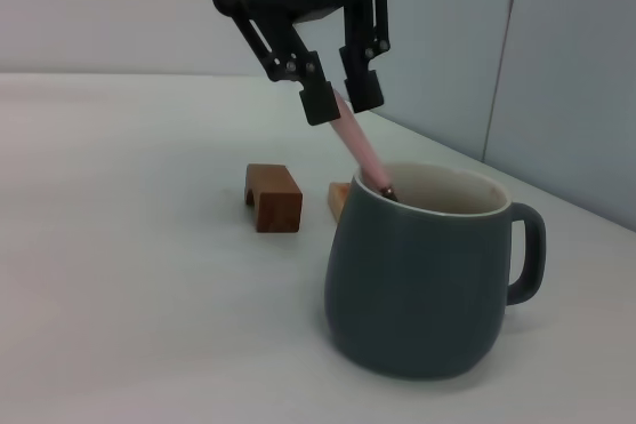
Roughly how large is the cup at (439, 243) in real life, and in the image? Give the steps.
True size ≈ 11.1 cm
Edge pixels: (417, 377), (452, 169)
Apparent size = √((452 - 417)² + (377 - 169)²) = 211 px
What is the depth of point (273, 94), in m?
0.893
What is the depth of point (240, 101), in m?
0.833
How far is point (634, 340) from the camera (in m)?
0.408
